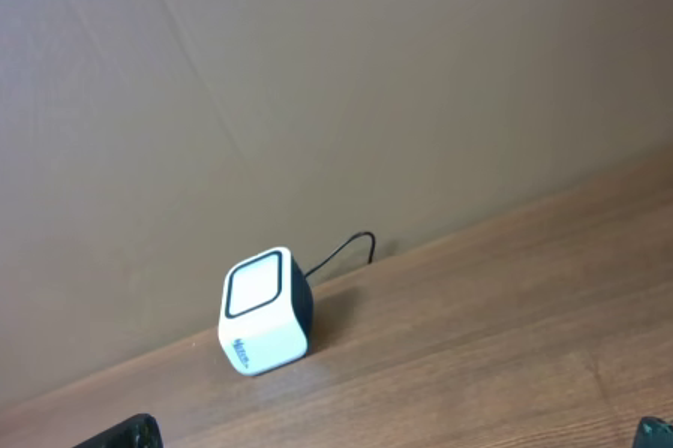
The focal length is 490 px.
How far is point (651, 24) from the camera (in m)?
0.539
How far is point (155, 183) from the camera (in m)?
0.627
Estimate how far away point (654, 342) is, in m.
0.330
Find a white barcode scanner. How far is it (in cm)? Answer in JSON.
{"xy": [267, 292], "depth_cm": 52.2}
